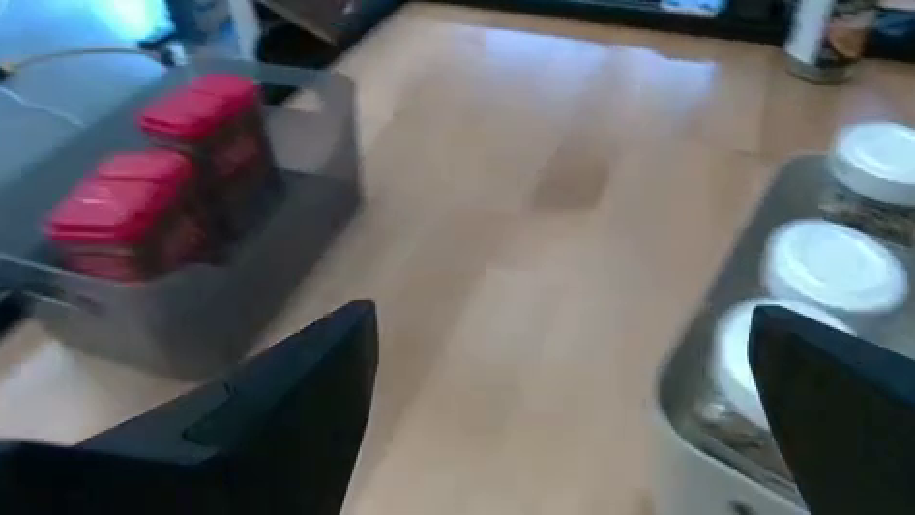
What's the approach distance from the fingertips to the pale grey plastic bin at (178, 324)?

Approx. 16.2 centimeters.

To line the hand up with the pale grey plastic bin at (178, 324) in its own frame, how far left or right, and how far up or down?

Left by 15.8 centimeters; down by 8.9 centimeters.

